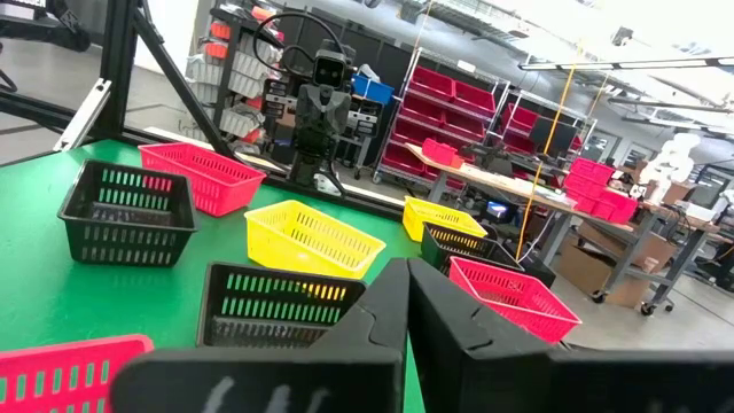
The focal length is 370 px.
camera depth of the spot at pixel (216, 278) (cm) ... 31.9
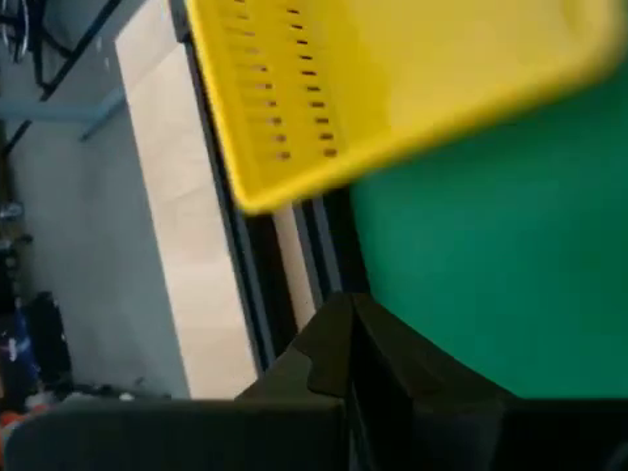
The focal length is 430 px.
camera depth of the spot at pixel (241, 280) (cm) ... 24.8
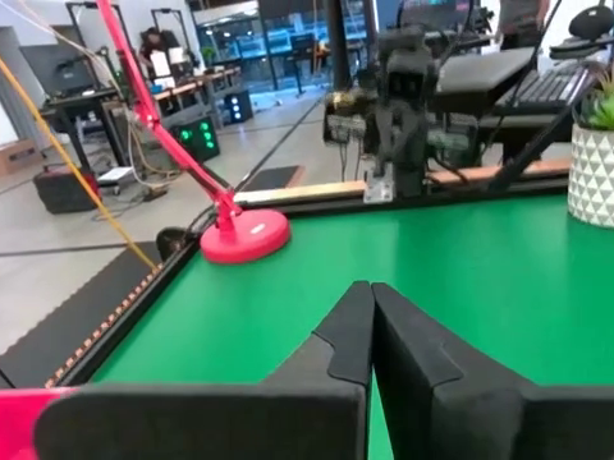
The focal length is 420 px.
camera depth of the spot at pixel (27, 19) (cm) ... 465.4
